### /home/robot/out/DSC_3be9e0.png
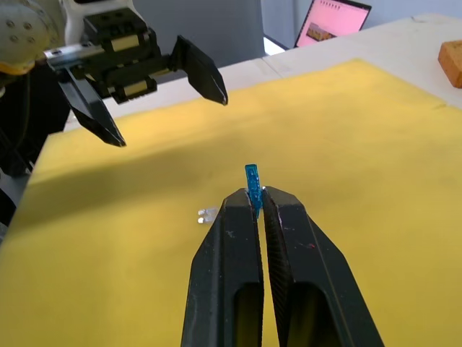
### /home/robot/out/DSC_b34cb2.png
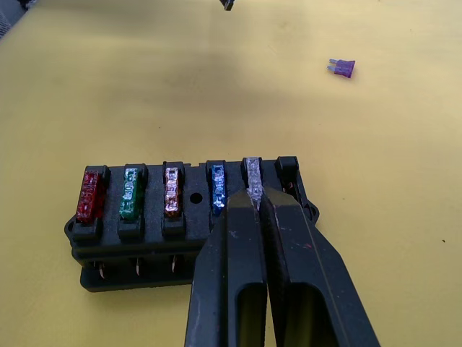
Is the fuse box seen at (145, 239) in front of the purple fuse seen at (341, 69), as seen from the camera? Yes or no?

yes

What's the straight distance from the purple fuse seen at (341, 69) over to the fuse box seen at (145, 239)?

19.2 cm

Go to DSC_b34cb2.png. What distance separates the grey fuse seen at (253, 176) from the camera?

11.7 cm

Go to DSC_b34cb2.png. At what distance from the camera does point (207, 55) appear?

22.3 cm

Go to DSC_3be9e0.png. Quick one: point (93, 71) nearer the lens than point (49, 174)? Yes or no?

yes

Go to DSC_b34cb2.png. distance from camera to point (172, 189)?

11.8 cm

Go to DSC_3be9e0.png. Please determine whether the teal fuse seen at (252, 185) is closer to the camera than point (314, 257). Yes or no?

no

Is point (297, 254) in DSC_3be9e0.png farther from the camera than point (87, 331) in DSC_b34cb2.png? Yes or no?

no

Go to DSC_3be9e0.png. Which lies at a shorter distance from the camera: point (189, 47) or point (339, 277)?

point (339, 277)

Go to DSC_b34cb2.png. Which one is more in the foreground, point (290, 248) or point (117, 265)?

point (290, 248)

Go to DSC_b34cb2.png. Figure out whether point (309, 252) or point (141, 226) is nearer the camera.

point (309, 252)

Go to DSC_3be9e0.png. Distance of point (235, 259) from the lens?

6.2 cm

